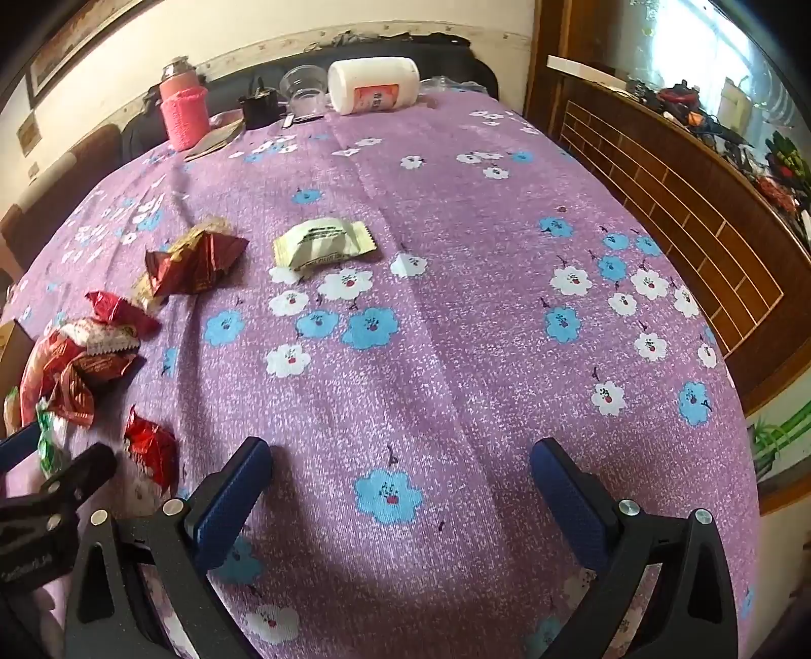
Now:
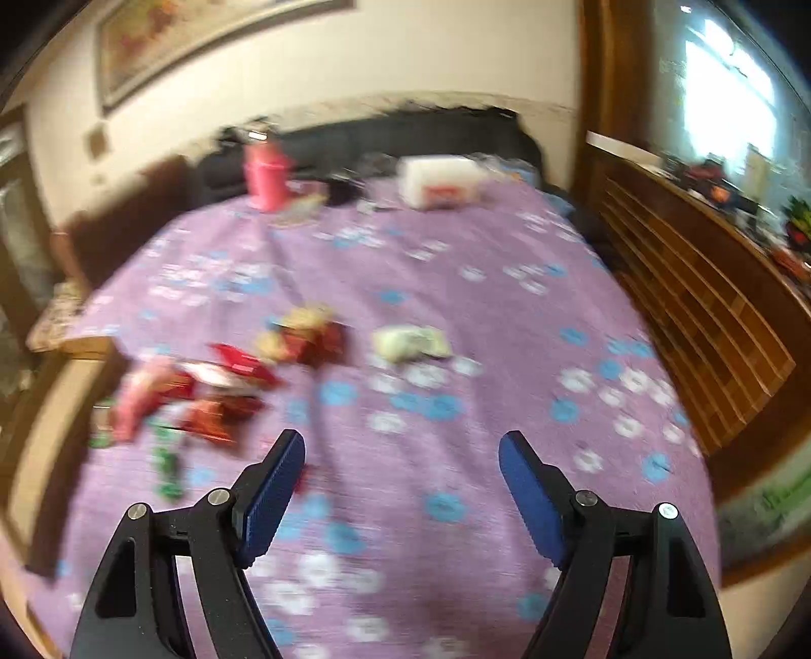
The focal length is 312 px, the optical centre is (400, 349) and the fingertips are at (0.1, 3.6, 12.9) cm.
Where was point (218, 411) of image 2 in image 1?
[74, 379]
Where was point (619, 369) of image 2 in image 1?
[625, 267]
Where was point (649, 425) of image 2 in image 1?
[676, 343]
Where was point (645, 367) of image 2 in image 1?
[658, 266]
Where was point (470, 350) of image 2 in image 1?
[409, 244]
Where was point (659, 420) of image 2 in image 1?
[688, 337]
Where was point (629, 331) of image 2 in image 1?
[628, 223]
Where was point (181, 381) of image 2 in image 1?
[59, 351]
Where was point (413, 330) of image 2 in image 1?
[325, 225]
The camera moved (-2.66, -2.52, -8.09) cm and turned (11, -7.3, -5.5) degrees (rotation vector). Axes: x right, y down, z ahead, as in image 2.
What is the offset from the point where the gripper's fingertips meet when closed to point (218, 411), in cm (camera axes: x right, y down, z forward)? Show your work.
Match in image 1: (74, 379)
Lens distortion: too large to triangulate
Estimated depth ≈ 20.8 cm
Right of the camera ≈ -14.1 cm
Down from the camera ≈ 4.8 cm
From the fingertips = (right, down, depth) - fingertips = (-14.1, 4.8, 20.8) - (0.1, 3.6, 12.9) = (-14.2, 1.2, 7.9) cm
Between the fingers? no
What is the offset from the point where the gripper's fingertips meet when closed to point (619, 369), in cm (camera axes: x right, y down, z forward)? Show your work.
Match in image 1: (625, 267)
Lens distortion: large, but it has little effect on this depth
Corrected for the turn = (625, 267) rotated by (-11, 7.3, 5.5) degrees = (689, 349)
Parallax in x = 689 - 619 = 70 px
Pixels from centre = 689 - 400 = 289 px
Depth = (focal length × move right - pixels from centre × move ahead) / parallax = (312 × (-2.66) - 289 × (-8.09)) / 70 = (-829.92 - (-2338.01)) / 70 = 1508.09 / 70 = 21.5 cm
Right of the camera ≈ 18.4 cm
Down from the camera ≈ 1.6 cm
From the fingertips = (right, down, depth) - fingertips = (18.4, 1.6, 21.5) - (0.1, 3.6, 12.9) = (18.3, -2.0, 8.6) cm
Between the fingers? no
